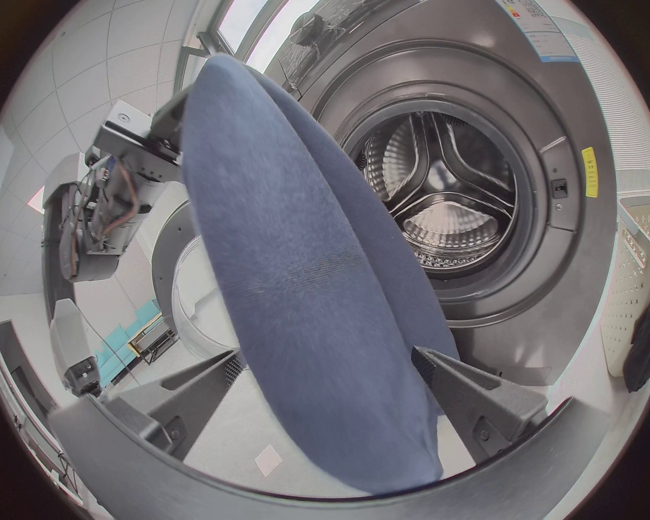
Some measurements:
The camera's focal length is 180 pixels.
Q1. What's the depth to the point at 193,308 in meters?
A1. About 0.330 m.

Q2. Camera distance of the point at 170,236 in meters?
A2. Its depth is about 0.291 m.

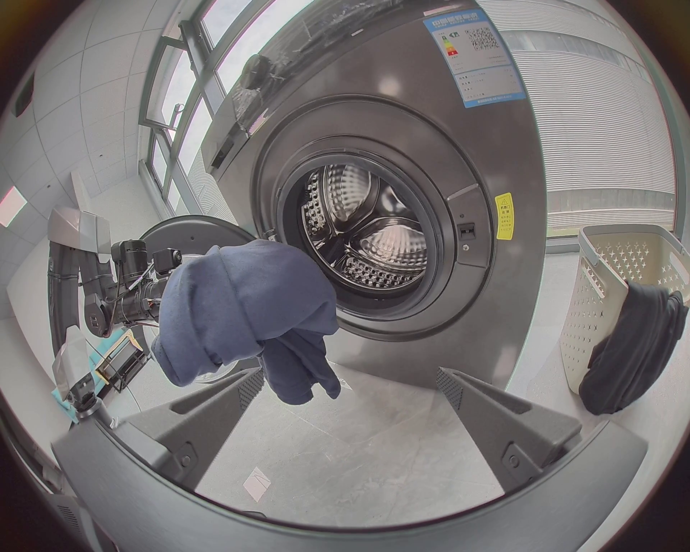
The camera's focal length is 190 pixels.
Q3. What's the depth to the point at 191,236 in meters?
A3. About 0.318 m.

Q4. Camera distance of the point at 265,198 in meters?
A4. Its depth is about 0.340 m.

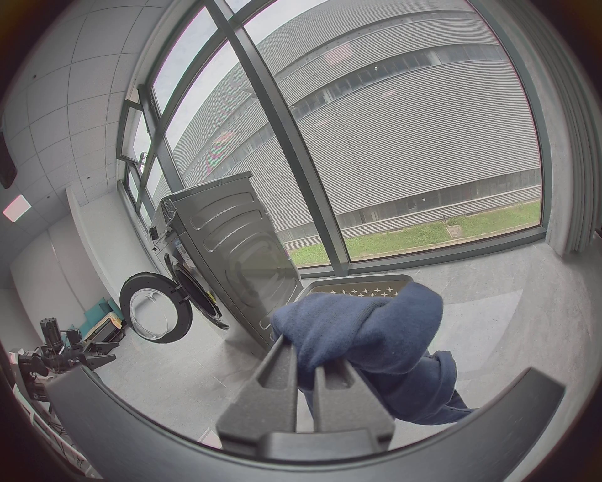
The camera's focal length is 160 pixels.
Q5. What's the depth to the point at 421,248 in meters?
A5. About 0.850 m.

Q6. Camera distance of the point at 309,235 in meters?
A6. Its depth is about 1.134 m.

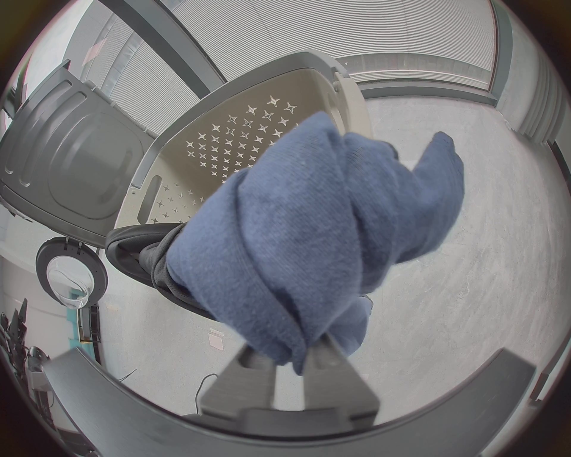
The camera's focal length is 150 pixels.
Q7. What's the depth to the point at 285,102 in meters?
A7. About 0.187 m.

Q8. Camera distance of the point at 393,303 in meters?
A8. Its depth is about 0.281 m.

